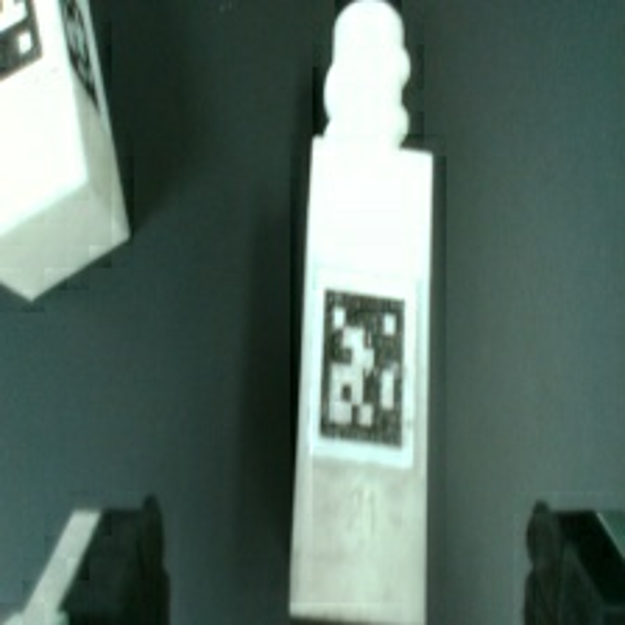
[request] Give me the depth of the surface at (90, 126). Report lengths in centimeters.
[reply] 11.5 centimetres
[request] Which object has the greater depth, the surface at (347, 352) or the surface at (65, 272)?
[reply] the surface at (65, 272)
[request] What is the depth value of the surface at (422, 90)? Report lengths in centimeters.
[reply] 14.4 centimetres
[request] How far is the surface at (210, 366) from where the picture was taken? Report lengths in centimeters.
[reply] 13.0 centimetres
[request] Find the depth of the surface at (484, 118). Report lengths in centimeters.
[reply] 14.4 centimetres
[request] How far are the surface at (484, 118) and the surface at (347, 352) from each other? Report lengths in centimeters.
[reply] 7.7 centimetres
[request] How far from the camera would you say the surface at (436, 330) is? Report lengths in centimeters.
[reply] 13.5 centimetres
